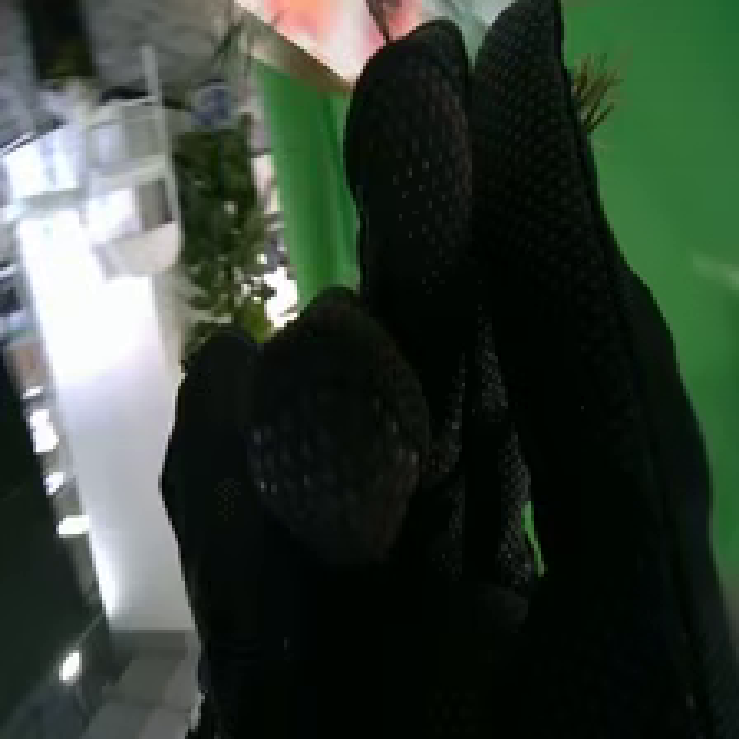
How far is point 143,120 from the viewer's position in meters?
2.366

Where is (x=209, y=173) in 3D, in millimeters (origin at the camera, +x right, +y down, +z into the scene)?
(-1211, -808, 2749)

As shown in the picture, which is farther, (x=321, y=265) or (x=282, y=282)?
(x=282, y=282)

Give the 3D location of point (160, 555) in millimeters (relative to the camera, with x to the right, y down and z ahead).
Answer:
(-1664, 831, 2892)

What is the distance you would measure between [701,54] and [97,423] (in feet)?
11.752

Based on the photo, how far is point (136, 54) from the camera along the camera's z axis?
219.7 cm

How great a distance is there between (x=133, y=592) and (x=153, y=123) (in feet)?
6.746

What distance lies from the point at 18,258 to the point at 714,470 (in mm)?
4041

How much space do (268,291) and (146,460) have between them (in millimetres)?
1159

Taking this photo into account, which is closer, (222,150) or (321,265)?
(321,265)

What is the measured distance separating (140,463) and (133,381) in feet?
1.197

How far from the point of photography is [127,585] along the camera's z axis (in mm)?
2973

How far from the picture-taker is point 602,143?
1.148m

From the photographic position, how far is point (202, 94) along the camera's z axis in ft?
8.809

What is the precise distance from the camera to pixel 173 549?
9.408 ft

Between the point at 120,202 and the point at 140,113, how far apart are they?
360 millimetres

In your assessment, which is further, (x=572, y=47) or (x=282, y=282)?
(x=282, y=282)

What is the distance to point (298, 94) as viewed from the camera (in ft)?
4.541

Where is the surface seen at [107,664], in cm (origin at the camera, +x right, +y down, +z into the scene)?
(-216.9, 136.8, 301.4)

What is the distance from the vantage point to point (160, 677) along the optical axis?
281.4cm

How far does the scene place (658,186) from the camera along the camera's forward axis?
3.740 ft
